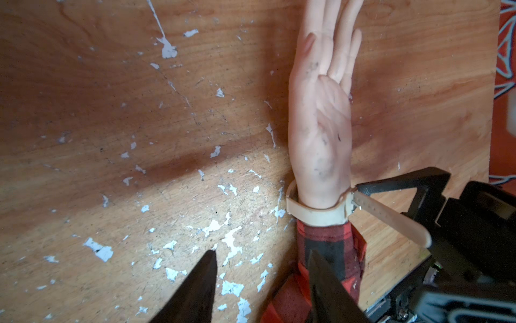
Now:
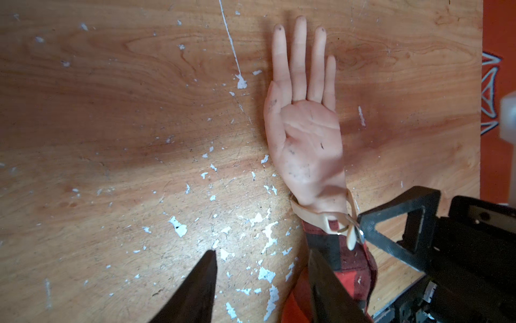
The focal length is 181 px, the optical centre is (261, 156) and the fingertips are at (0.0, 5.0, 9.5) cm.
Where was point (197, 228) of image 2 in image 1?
[128, 247]
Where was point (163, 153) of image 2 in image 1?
[57, 157]
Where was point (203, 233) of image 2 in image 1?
[137, 253]
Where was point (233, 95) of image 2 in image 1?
[157, 69]
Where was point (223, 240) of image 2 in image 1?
[167, 257]
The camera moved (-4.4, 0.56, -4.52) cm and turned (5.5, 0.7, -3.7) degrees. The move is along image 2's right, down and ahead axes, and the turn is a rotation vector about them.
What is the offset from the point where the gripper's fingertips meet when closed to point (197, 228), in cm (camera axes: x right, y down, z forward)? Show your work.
Match in image 1: (128, 247)
Lens distortion: small
With the camera's turn undone = (128, 247) rotated by (-5.5, -0.7, 3.7) degrees = (111, 261)
Parallax in x = 111 - 197 = -86 px
Pixels from centre = 111 - 261 = -150 px
Depth = (focal length * move right - pixels from centre * move ahead) / parallax = (181 * (-4.4) - (-150) * (-4.52)) / (-86) = (-796.4 - 678) / (-86) = -1474.4 / (-86) = 17.1 cm
Right of the camera ≈ -6.0 cm
Down from the camera ≈ 6.3 cm
From the fingertips = (right, down, depth) - fingertips = (-6.0, 6.3, 17.1) - (0.0, 5.0, 9.5) = (-6.0, 1.3, 7.6) cm
Between the fingers? no
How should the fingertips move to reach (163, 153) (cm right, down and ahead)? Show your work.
Match in image 1: (57, 157)
Lens distortion: small
With the camera's turn undone = (57, 157) rotated by (-5.5, -0.7, 3.7) degrees = (51, 161)
Parallax in x = 51 - 163 = -112 px
Pixels from centre = 51 - 261 = -210 px
Depth = (focal length * move right - pixels from centre * move ahead) / parallax = (181 * (-4.4) - (-210) * (-4.52)) / (-112) = (-796.4 - 949.2) / (-112) = -1745.6 / (-112) = 15.6 cm
Right of the camera = (x - centre x) * depth / focal length = (163 - 261) * 15.6 / 181 = -8.4 cm
Down from the camera = (y - centre y) * depth / focal length = (153 - 156) * 15.6 / 181 = -0.3 cm
From the fingertips = (right, down, depth) - fingertips = (-8.4, -0.3, 15.6) - (0.0, 5.0, 9.5) = (-8.4, -5.3, 6.1) cm
Between the fingers? no
